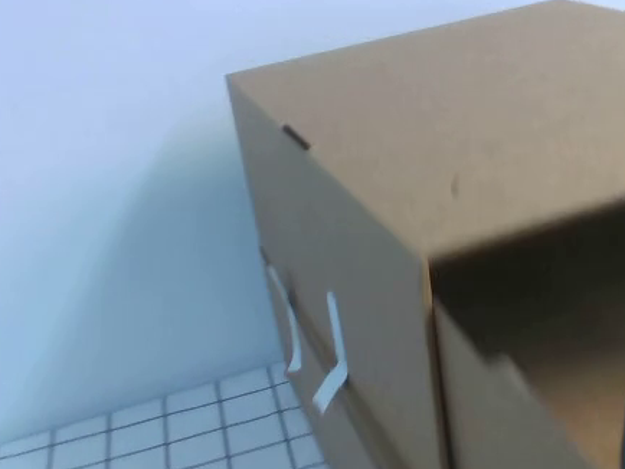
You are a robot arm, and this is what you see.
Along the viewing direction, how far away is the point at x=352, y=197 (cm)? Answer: Maybe 36 cm.
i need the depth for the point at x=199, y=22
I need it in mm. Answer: Close to 629 mm.
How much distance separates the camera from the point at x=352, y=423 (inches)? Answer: Close to 18 in.
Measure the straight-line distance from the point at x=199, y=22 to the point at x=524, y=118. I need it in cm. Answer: 30 cm
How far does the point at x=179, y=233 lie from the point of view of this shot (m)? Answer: 0.71 m.
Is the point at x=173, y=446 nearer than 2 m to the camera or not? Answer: yes
